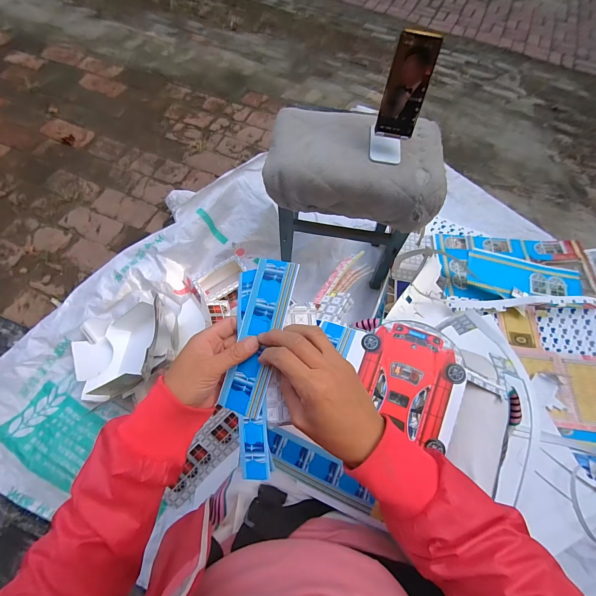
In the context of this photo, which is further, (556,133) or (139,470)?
(556,133)

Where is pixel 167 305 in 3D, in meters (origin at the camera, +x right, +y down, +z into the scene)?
(-0.378, 0.021, 0.898)

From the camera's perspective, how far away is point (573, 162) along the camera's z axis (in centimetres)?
132.5

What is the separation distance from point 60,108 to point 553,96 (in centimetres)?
247.6

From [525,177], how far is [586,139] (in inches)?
22.47

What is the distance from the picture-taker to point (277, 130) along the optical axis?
25.50 inches

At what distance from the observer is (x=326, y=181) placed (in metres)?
0.633

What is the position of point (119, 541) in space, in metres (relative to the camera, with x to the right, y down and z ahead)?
(-0.154, 0.210, 0.266)

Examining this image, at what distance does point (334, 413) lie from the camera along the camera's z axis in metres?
0.262

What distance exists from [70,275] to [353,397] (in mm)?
1072

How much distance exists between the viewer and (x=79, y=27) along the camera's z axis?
1385 mm

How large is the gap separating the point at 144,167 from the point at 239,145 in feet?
1.206

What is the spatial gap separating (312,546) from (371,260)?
2.841 ft

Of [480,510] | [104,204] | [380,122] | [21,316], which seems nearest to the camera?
[480,510]

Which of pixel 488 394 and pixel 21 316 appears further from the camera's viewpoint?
pixel 21 316

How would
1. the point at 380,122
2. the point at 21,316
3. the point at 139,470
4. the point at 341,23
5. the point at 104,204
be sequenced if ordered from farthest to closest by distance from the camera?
the point at 341,23 → the point at 104,204 → the point at 21,316 → the point at 380,122 → the point at 139,470

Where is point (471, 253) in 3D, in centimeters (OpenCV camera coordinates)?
(56.8, -14.4, 101.1)

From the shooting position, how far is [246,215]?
3.253 feet

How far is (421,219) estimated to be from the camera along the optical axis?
0.662 metres

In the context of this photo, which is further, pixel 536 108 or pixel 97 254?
pixel 536 108

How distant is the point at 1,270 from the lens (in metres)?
0.970

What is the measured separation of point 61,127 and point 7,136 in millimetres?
179

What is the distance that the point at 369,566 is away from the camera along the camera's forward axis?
30.4 cm
